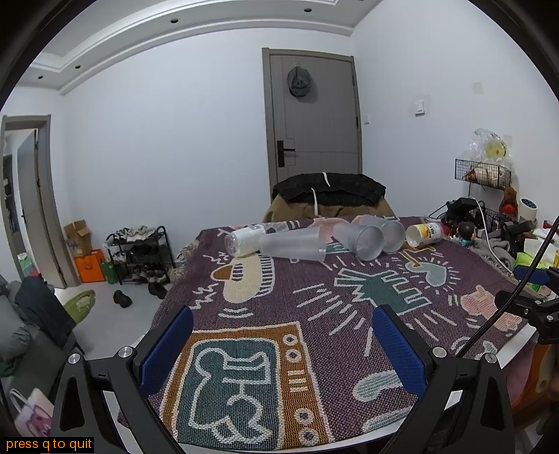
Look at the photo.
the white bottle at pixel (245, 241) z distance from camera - 0.5 m.
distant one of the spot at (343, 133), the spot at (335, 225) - The spot at (343, 133).
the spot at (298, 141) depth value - 1.7 m.
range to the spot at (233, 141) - 1.7 m.
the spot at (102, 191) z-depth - 1.6 m.
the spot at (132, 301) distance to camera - 1.5 m.
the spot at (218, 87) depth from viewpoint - 1.5 m.
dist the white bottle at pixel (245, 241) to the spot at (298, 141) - 1.5 m.
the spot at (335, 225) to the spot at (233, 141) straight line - 1.5 m.
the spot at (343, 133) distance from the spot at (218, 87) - 1.2 m.
